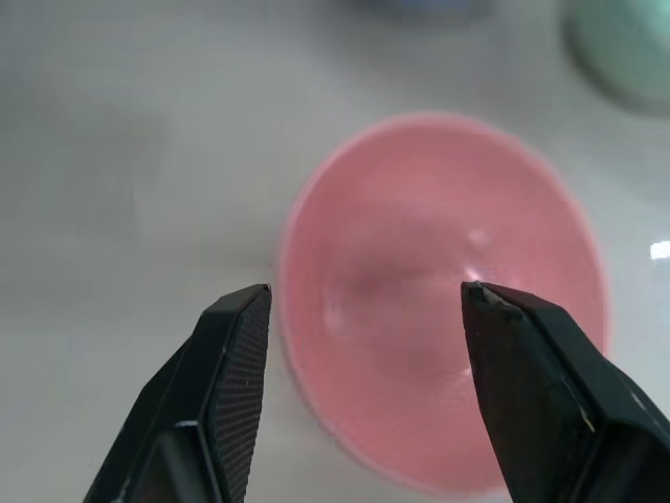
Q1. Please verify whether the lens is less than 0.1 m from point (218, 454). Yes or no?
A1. Yes

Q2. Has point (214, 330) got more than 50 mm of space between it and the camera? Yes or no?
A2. Yes

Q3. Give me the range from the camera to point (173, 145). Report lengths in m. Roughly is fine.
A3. About 0.19 m

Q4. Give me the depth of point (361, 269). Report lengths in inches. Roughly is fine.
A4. About 7 in

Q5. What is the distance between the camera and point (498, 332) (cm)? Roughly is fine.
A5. About 8 cm

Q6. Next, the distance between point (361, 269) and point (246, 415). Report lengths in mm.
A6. About 113 mm

